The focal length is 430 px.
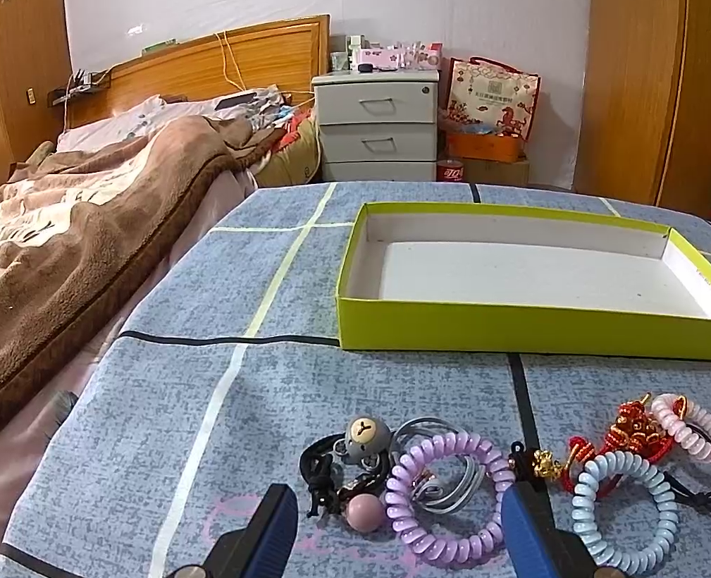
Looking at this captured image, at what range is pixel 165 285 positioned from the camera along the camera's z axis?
1.059 feet

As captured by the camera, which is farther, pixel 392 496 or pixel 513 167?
pixel 513 167

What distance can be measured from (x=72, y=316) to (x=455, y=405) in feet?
1.606

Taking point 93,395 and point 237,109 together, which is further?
point 237,109

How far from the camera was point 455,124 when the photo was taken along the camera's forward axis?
1.572 m

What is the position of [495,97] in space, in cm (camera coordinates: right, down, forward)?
(50.6, -76.3, 150.6)

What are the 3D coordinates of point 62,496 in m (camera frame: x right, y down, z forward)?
(-0.150, 0.092, 0.161)

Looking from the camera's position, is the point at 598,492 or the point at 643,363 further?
the point at 643,363

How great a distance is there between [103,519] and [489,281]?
275mm

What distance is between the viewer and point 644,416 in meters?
0.162

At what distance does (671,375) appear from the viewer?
205mm

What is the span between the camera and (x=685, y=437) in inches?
5.63

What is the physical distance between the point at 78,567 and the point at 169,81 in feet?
6.788

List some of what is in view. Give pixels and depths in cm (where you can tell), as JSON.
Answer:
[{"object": "pink bead", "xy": [365, 514], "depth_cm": 14.6}, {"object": "pink coil band", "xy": [693, 430]}, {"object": "purple coil band", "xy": [449, 500]}, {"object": "bear-face bead", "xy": [368, 436], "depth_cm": 17.4}, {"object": "blue coil band", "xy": [626, 514]}]

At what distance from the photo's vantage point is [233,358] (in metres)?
0.243

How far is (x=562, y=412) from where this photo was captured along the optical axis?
0.189 meters

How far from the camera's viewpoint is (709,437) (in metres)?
0.160

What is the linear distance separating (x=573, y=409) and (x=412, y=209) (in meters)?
0.211
